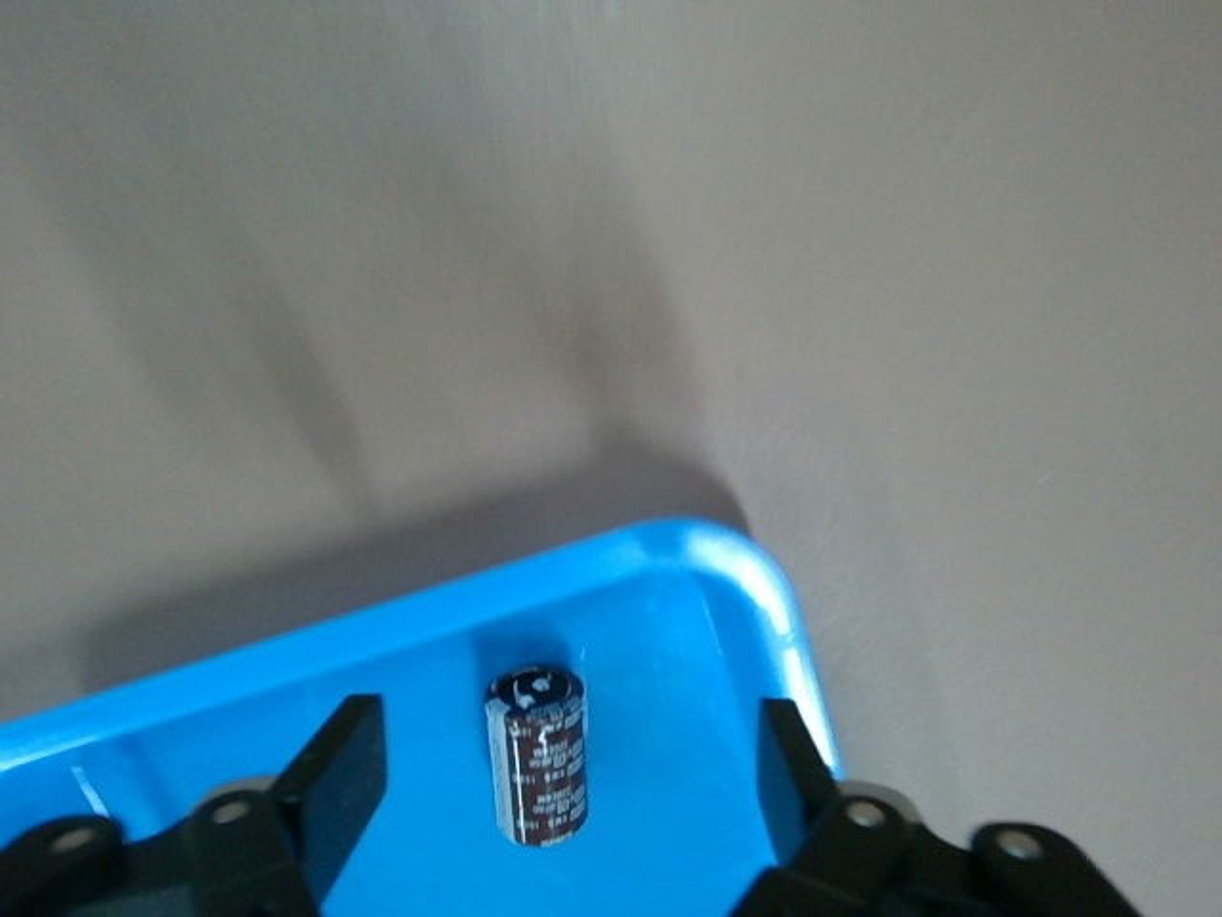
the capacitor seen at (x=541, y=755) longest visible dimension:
2.1 inches
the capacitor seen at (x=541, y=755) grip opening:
1.1 inches
